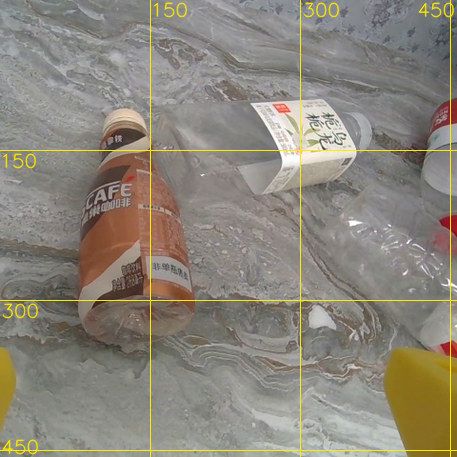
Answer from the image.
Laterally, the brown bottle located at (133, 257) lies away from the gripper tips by 31 millimeters to the left.
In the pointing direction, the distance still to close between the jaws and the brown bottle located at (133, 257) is 87 millimeters.
